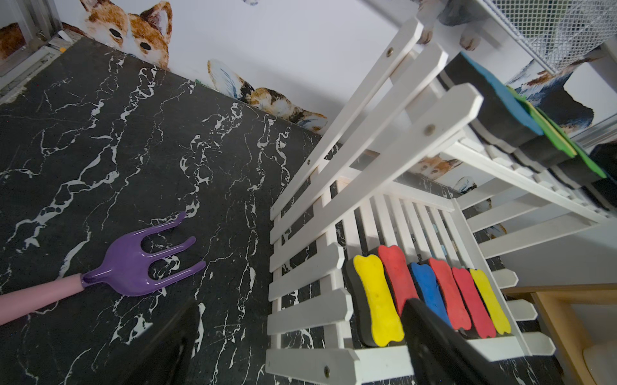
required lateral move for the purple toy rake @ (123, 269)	Left.
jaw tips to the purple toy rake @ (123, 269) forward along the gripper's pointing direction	11.0 cm.
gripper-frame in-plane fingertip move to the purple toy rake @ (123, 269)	19.4 cm to the left / 9.2 cm down.
